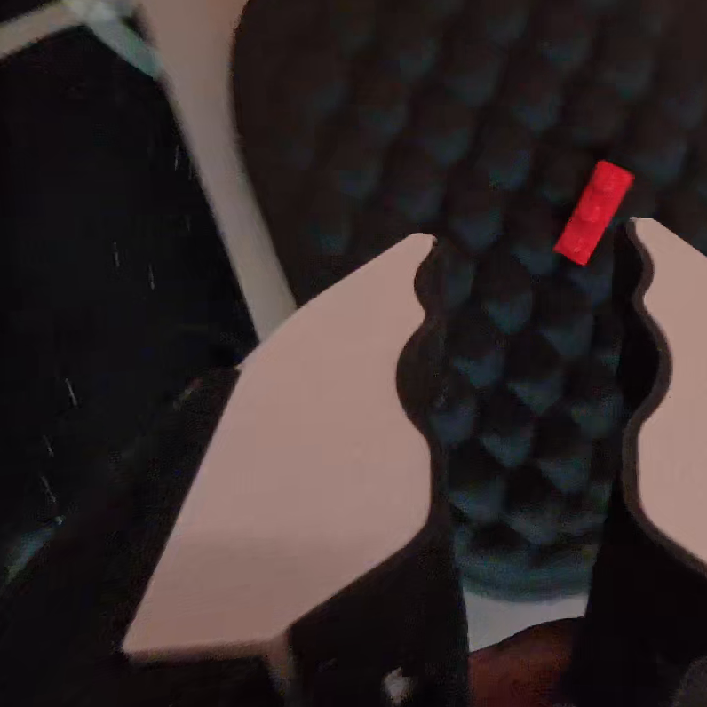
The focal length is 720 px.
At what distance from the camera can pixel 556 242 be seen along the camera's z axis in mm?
163

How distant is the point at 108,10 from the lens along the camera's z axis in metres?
0.21

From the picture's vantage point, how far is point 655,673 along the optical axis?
125 mm

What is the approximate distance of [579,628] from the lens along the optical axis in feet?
0.47

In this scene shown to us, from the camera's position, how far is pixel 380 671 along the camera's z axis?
0.08 meters

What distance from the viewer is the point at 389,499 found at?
0.257ft

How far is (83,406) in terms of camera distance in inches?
10.47
